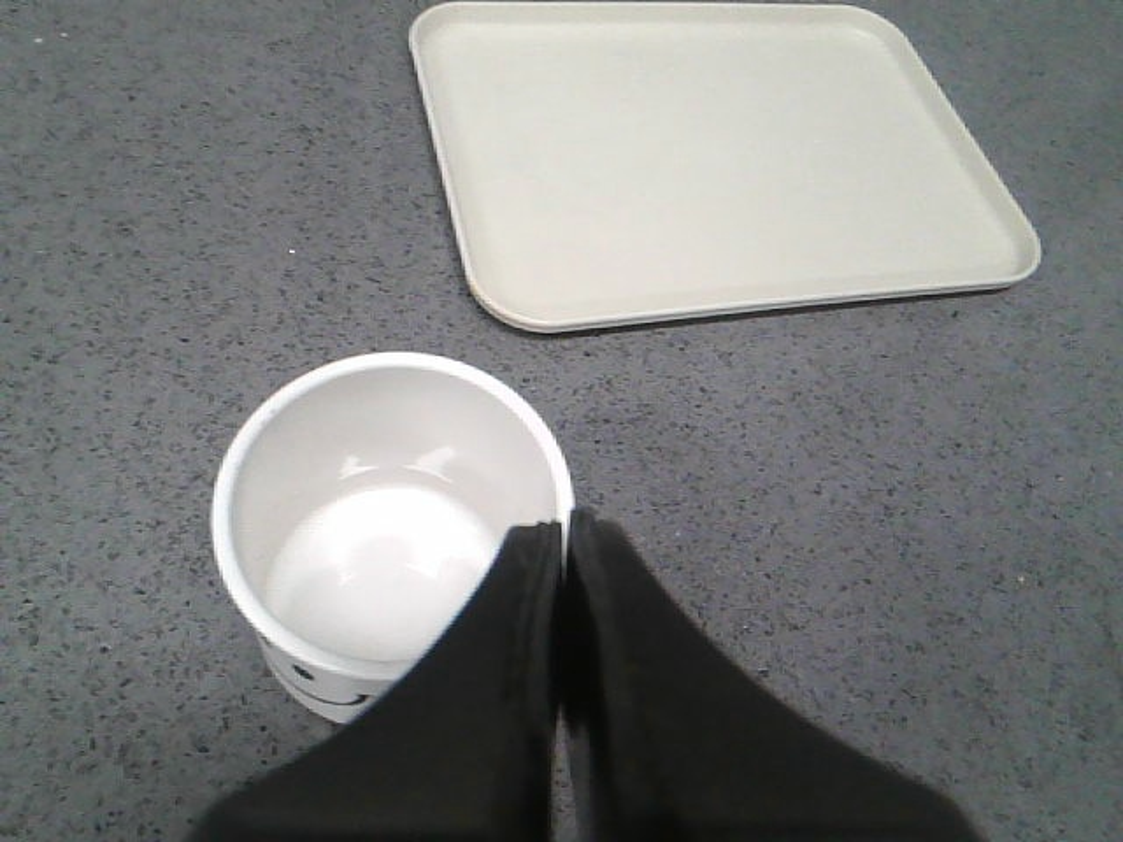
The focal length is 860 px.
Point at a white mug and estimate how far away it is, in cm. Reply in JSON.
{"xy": [372, 486], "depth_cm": 31.1}
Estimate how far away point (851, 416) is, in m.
0.38
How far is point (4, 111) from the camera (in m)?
0.39
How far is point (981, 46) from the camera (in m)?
0.56
